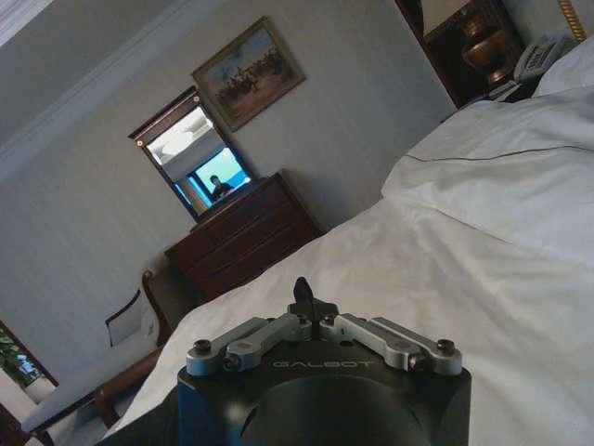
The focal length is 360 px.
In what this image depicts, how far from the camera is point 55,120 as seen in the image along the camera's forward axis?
3.22 metres

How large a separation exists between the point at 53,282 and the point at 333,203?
286.4 cm

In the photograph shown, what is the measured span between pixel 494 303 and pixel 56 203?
385.9 cm

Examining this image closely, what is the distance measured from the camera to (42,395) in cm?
433.2

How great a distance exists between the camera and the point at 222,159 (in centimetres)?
325.5

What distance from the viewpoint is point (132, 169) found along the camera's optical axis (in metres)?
3.32

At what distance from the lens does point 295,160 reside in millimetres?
3268

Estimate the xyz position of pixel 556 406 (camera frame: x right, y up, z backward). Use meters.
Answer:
(0.244, -0.167, -0.335)

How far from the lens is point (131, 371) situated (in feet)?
5.37

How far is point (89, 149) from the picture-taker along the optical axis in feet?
10.80

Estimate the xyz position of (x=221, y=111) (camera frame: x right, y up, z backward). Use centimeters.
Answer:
(-62.7, 101.1, -318.7)

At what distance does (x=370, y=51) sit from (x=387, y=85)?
316mm

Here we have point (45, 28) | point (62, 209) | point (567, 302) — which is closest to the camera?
point (567, 302)

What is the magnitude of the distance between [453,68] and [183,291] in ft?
9.66

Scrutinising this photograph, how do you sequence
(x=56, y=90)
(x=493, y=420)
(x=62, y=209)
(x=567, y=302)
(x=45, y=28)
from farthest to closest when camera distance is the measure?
(x=62, y=209)
(x=56, y=90)
(x=45, y=28)
(x=567, y=302)
(x=493, y=420)

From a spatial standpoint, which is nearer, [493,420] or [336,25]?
[493,420]

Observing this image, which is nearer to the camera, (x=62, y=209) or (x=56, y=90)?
(x=56, y=90)

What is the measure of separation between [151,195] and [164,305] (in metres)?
1.07

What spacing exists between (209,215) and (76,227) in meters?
1.37

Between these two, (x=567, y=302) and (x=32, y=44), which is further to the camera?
(x=32, y=44)

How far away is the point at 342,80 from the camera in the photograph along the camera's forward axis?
10.205ft

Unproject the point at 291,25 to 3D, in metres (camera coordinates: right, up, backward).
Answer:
(-0.008, 1.682, -3.029)

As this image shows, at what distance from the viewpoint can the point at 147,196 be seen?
3.37 m
